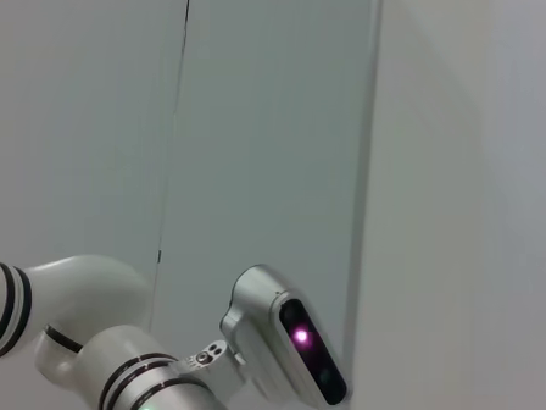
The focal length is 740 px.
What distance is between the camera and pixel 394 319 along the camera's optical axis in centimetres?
126.2

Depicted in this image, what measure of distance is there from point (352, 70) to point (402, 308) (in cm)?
52.5

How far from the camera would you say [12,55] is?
4.743 feet

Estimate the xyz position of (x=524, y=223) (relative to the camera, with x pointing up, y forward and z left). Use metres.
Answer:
(-0.022, 0.885, -0.298)

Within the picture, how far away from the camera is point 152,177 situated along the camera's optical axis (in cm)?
145.4

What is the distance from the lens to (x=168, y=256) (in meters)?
1.444

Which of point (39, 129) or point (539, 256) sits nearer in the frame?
point (539, 256)

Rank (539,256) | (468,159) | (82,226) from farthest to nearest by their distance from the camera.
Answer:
(82,226)
(468,159)
(539,256)

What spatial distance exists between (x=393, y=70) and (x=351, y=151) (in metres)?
0.185

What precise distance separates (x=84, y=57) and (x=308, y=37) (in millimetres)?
451

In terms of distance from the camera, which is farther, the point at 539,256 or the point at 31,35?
the point at 31,35

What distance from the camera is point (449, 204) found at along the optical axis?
1098 millimetres

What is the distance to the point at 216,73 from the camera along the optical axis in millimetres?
1479

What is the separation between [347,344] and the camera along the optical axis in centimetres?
145.3

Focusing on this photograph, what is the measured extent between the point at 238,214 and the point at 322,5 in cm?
46.0

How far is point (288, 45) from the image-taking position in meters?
1.496

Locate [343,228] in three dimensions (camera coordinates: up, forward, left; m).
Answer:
(-0.048, 1.476, -0.140)

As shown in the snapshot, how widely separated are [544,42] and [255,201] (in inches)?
27.77

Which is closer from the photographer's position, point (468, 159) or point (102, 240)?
point (468, 159)

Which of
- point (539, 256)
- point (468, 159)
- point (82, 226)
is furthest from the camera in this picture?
point (82, 226)

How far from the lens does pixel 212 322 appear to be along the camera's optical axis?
1.437 metres

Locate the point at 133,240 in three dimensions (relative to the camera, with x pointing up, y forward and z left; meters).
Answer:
(-0.071, 1.441, 0.274)

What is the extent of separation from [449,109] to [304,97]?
1.374 feet
